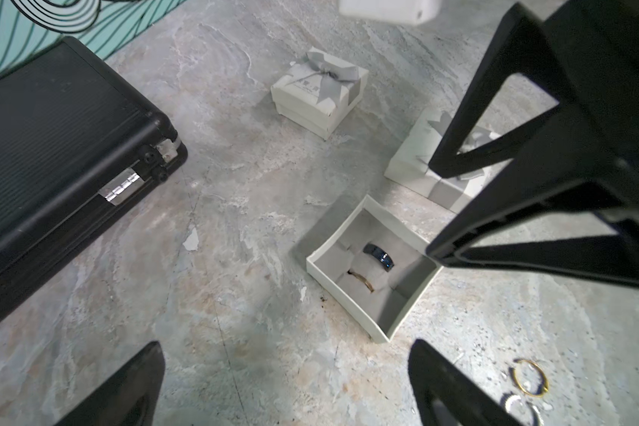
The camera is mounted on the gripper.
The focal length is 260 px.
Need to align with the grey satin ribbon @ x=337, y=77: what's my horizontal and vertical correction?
right 5.3 centimeters, up 7.7 centimeters
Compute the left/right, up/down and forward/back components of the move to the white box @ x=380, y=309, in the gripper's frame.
right 6.7 centimeters, down 5.8 centimeters, forward 6.8 centimeters
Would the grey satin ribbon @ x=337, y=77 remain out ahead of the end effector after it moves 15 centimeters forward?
yes
